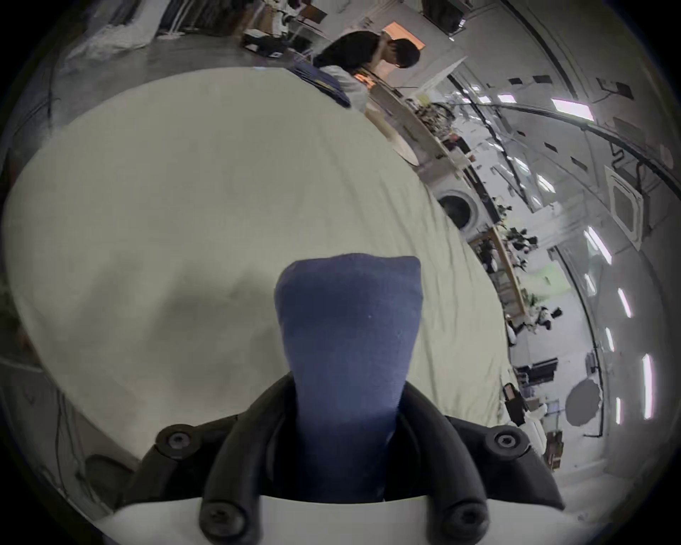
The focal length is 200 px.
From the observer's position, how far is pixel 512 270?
5.445ft

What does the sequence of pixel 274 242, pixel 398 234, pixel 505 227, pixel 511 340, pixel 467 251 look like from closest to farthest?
1. pixel 274 242
2. pixel 398 234
3. pixel 467 251
4. pixel 511 340
5. pixel 505 227

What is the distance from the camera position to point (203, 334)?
0.502ft

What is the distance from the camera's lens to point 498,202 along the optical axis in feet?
18.824

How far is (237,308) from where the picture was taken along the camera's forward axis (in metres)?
0.184

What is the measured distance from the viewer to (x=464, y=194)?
51.21 inches

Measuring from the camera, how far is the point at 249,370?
0.170 m

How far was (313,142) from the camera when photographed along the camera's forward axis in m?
0.371

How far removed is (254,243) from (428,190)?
0.945 metres

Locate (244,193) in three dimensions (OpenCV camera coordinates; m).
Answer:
(-0.125, -0.104, 0.232)

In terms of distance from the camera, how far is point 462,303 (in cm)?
63.1

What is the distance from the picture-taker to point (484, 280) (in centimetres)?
102.2

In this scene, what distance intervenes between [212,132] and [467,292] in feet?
2.956

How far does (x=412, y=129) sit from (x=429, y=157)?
1.041 ft

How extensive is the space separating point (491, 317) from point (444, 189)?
1.002m

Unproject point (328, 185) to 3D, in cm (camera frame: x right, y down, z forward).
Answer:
(-2.3, -16.1, 35.1)

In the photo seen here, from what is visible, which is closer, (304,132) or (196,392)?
(196,392)

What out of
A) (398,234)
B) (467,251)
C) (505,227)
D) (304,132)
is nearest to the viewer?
(304,132)

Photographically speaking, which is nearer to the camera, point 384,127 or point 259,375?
point 259,375

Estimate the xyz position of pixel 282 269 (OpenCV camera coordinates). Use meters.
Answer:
(-0.069, -0.005, 0.236)

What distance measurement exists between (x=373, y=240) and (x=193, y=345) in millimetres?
335

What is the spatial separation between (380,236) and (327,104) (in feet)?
1.678

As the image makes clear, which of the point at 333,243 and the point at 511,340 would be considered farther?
the point at 511,340
